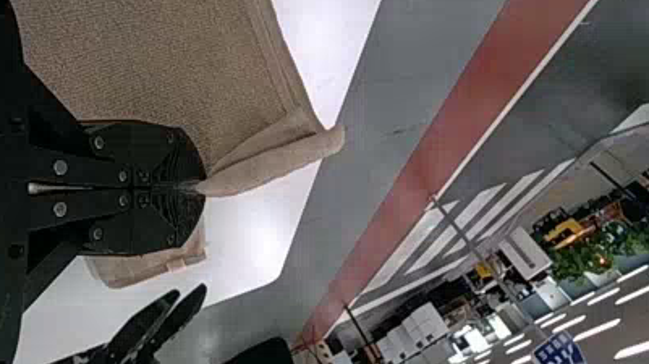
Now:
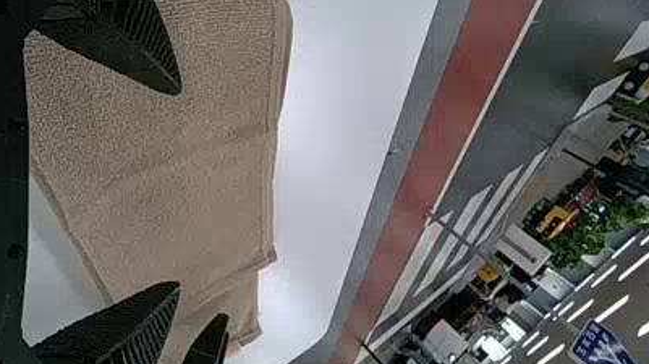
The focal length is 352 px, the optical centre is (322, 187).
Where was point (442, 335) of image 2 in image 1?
[426, 317]
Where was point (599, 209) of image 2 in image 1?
[617, 230]
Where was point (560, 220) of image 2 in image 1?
[571, 233]
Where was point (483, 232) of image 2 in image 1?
[487, 228]
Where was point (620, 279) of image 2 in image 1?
[618, 302]
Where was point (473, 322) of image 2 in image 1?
[459, 312]
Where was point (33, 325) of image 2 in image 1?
hidden
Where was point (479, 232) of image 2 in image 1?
[483, 227]
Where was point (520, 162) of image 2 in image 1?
[541, 166]
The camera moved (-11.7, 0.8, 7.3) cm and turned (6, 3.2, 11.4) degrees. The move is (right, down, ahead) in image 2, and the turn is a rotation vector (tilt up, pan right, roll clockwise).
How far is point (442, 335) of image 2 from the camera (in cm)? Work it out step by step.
Match in image 1: (426, 317)
Lens distortion: small
With the camera's turn undone = (426, 317) rotated by (-6, -3.2, -11.4) degrees = (437, 336)
Parallax in x = 437 - 442 = -5 px, too small to triangulate
Estimated depth: about 791.0 cm
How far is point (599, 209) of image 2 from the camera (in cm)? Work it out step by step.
Match in image 1: (617, 230)
Lens distortion: small
With the camera's turn undone = (617, 230) rotated by (-6, -3.2, -11.4) degrees = (594, 209)
Parallax in x = 594 - 599 = -5 px, too small to triangulate
Estimated depth: about 1109.2 cm
